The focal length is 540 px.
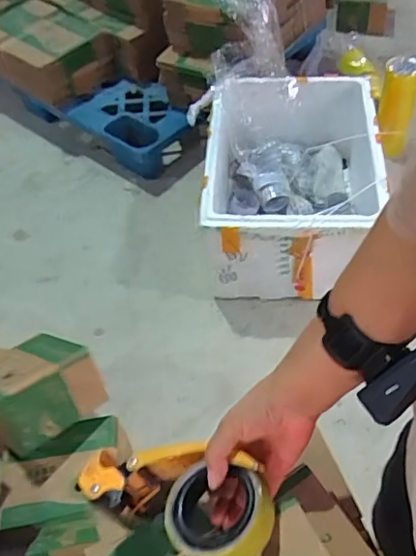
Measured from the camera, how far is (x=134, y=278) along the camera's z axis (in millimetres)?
1593

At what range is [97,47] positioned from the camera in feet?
6.97

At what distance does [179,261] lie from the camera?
5.150ft

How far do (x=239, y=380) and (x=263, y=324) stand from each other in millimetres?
183

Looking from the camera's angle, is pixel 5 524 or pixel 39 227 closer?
pixel 5 524

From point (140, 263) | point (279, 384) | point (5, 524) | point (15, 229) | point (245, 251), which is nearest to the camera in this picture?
point (279, 384)

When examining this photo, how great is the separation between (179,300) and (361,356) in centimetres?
114.4

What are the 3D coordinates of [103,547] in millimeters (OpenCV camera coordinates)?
(-110, 286, 586)

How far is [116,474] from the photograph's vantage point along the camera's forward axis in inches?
19.43

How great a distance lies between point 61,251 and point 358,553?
148.9cm

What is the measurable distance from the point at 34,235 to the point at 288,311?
34.92 inches

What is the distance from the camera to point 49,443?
3.853ft

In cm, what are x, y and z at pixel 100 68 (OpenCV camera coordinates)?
(-40.1, -79.2, 216.0)

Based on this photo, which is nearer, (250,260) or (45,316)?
(250,260)

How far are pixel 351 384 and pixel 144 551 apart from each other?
26.5cm

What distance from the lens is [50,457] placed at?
46.34 inches

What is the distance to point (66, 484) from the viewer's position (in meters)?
1.12

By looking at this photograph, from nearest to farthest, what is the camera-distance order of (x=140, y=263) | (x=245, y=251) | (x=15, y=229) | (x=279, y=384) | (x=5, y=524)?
1. (x=279, y=384)
2. (x=5, y=524)
3. (x=245, y=251)
4. (x=140, y=263)
5. (x=15, y=229)

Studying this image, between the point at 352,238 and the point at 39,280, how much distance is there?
943mm

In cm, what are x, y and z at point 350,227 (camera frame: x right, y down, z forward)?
(35.1, -12.4, 131.2)

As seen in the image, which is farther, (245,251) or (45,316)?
(45,316)

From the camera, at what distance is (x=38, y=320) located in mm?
1658

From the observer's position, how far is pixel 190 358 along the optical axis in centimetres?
148.0
